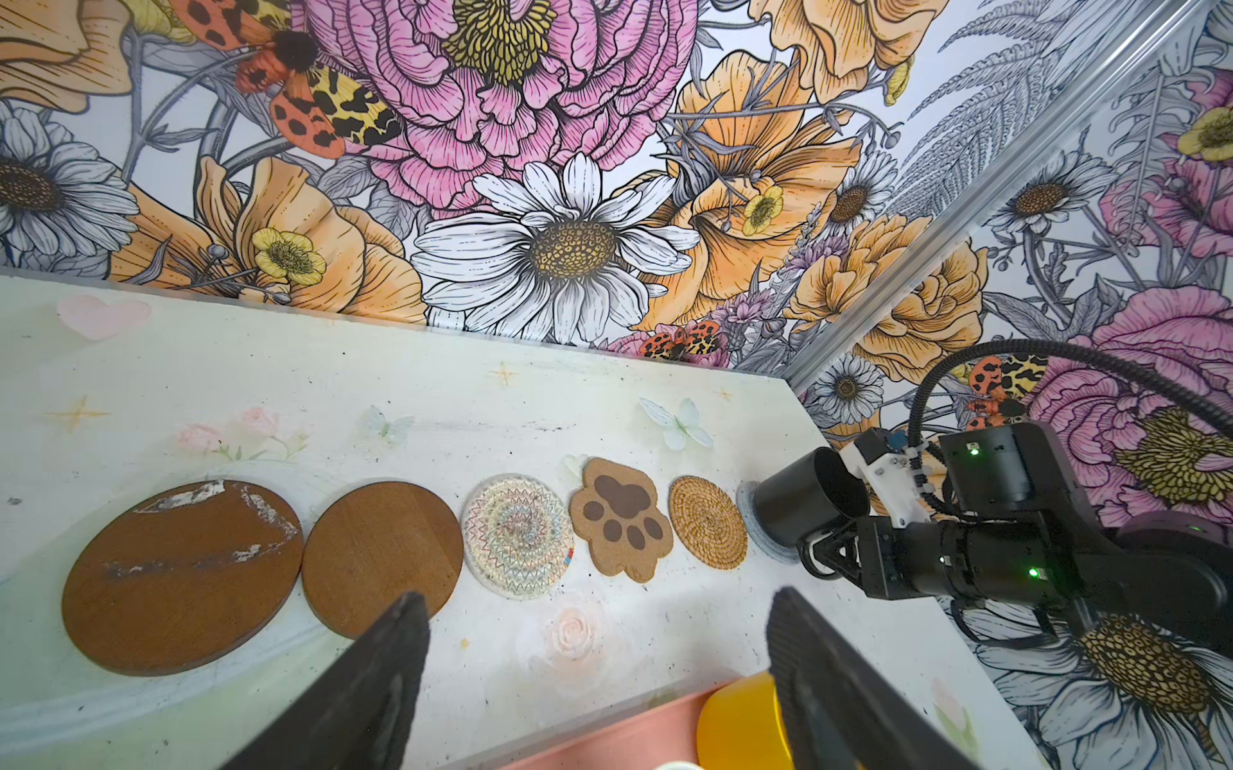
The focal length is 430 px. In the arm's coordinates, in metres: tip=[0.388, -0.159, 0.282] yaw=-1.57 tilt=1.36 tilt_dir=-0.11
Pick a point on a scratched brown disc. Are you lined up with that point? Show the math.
Scratched brown disc: at (180, 573)
Where the gripper would land, going straight down: below the picture
Error right in the picture ≈ -0.158 m
Error up in the picture ≈ 0.091 m
Picture right, in the arm's axes = (cos(yaw), sin(yaw)) = (cos(-1.57), sin(-1.57)) = (0.001, -1.000)
Picture up, in the arm's axes = (-sin(yaw), cos(yaw)) = (1.000, 0.001)
Move = error right × picture right + error up × picture up = -0.158 × (0.001, -1.000) + 0.091 × (1.000, 0.001) = (0.091, 0.158) m
Goal = tip + move = (0.388, -0.159) + (0.091, 0.158) = (0.479, -0.001) m
Distance to move = √(0.091² + 0.158²) = 0.182 m
Lined up (within 0.02 m)? 0.182 ≥ 0.02, so no
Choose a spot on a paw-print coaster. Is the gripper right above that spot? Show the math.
Paw-print coaster: at (620, 520)
Where the gripper would land, going straight down: below the picture
Error right in the picture ≈ 0.152 m
Error up in the picture ≈ 0.208 m
Picture right, in the arm's axes = (cos(yaw), sin(yaw)) = (cos(-1.57), sin(-1.57)) = (0.001, -1.000)
Picture up, in the arm's axes = (-sin(yaw), cos(yaw)) = (1.000, 0.001)
Move = error right × picture right + error up × picture up = 0.152 × (0.001, -1.000) + 0.208 × (1.000, 0.001) = (0.208, -0.152) m
Goal = tip + move = (0.388, -0.159) + (0.208, -0.152) = (0.596, -0.311) m
Distance to move = √(0.208² + (-0.152)²) = 0.258 m
Lined up (within 0.02 m)? 0.258 ≥ 0.02, so no
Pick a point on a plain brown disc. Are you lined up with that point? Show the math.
Plain brown disc: at (384, 554)
Where the gripper would land, going straight down: below the picture
Error right in the picture ≈ -0.052 m
Error up in the picture ≈ 0.127 m
Picture right, in the arm's axes = (cos(yaw), sin(yaw)) = (cos(-1.57), sin(-1.57)) = (0.001, -1.000)
Picture up, in the arm's axes = (-sin(yaw), cos(yaw)) = (1.000, 0.001)
Move = error right × picture right + error up × picture up = -0.052 × (0.001, -1.000) + 0.127 × (1.000, 0.001) = (0.127, 0.052) m
Goal = tip + move = (0.388, -0.159) + (0.127, 0.052) = (0.515, -0.107) m
Distance to move = √(0.127² + 0.052²) = 0.137 m
Lined up (within 0.02 m)? 0.137 ≥ 0.02, so no
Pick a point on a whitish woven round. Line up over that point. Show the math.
Whitish woven round: at (517, 533)
Where the gripper would land, going straight down: below the picture
Error right in the picture ≈ 0.047 m
Error up in the picture ≈ 0.168 m
Picture right, in the arm's axes = (cos(yaw), sin(yaw)) = (cos(-1.57), sin(-1.57)) = (0.001, -1.000)
Picture up, in the arm's axes = (-sin(yaw), cos(yaw)) = (1.000, 0.001)
Move = error right × picture right + error up × picture up = 0.047 × (0.001, -1.000) + 0.168 × (1.000, 0.001) = (0.168, -0.047) m
Goal = tip + move = (0.388, -0.159) + (0.168, -0.047) = (0.556, -0.206) m
Distance to move = √(0.168² + (-0.047)²) = 0.174 m
Lined up already (within 0.02 m)? 0.174 ≥ 0.02, so no
